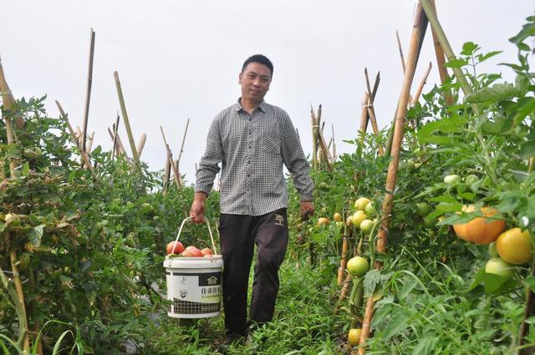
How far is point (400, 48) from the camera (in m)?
3.867
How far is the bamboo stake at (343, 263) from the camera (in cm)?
286.0
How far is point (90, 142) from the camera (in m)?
4.953
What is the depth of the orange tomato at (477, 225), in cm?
117.0
